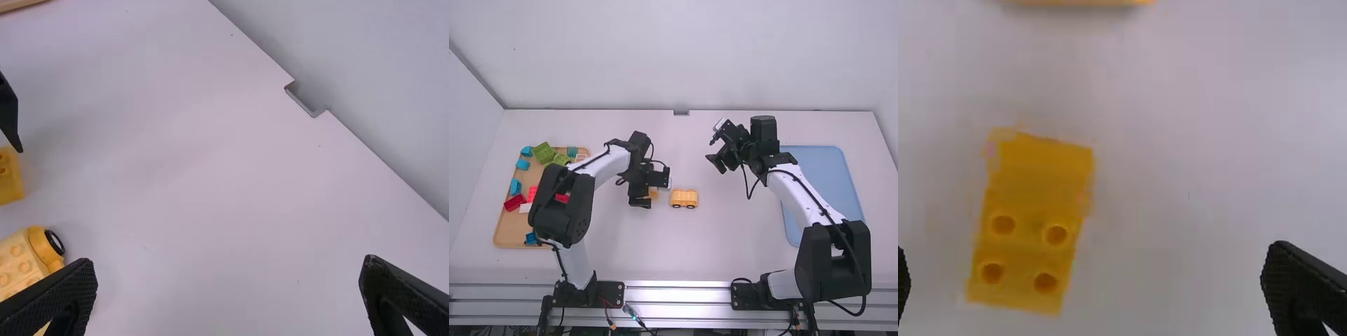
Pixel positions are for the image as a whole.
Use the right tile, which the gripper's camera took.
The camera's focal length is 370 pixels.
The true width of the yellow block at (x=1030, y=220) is 0.030 meters.
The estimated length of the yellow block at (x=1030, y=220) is 0.055 meters.
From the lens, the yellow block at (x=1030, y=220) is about 0.109 meters away.
